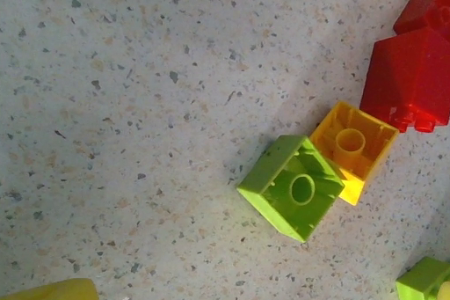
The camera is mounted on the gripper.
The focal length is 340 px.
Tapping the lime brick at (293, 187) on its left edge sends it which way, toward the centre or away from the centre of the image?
Away from the centre.
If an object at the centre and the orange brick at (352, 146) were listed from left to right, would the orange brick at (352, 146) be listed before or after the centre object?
After.
